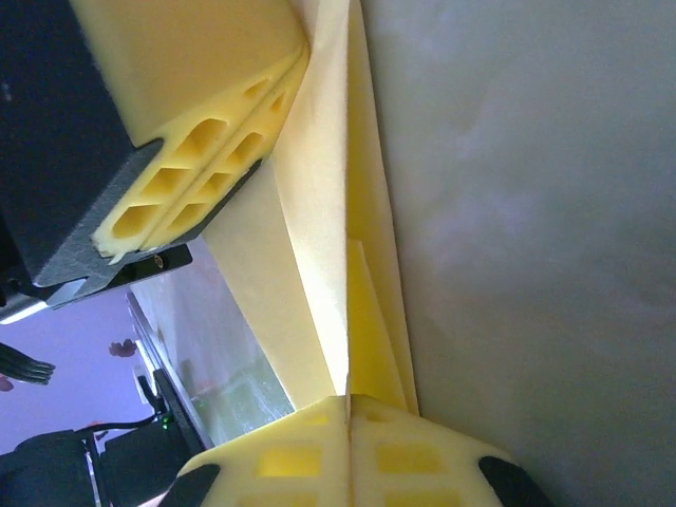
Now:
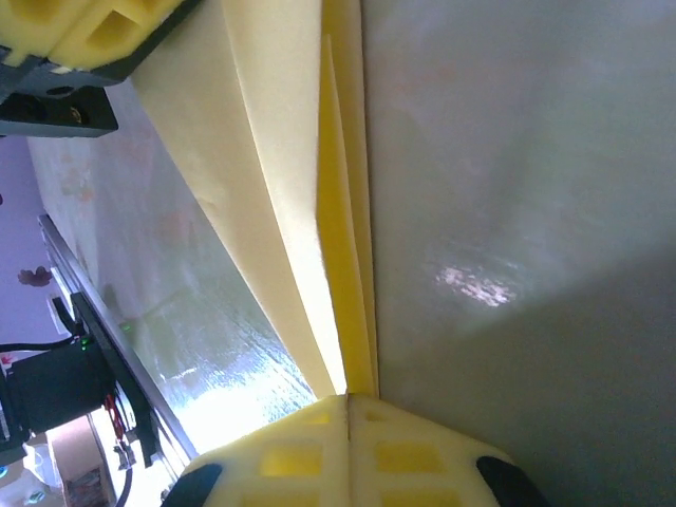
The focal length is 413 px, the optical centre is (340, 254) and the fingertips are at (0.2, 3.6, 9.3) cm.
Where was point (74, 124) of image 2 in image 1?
[156, 271]
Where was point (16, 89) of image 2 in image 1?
[116, 273]
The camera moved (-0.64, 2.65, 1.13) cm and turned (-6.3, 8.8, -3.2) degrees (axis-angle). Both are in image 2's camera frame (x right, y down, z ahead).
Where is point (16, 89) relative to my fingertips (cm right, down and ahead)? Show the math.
Same point in image 1: (116, 273)
Lens distortion: small
With the camera's turn undone = (116, 273) rotated by (6.3, -8.8, 3.2) degrees = (25, 211)
Disparity in y = 211 − 89 = 122 px
Pixels from centre = 211 − 254 = -43 px
Depth = (focal length × move down − pixels from centre × move ahead) ÷ disparity = (413 × 2.65 − (-43) × 1.13) ÷ 122 = (1094.45 − (-48.59)) ÷ 122 = 1143.04 ÷ 122 = 9.4 cm
Right of the camera = (x − centre x) × depth ÷ focal length = (16 − 340) × 9.4 ÷ 413 = -7.4 cm
Down from the camera = (y − centre y) × depth ÷ focal length = (89 − 254) × 9.4 ÷ 413 = -3.8 cm
Offset = (right, down, depth) − fingertips = (-7.4, -3.8, 9.4) − (0.2, 3.6, 9.3) = (-7.6, -7.4, 0.1) cm
Is that point where the fingertips would close? no
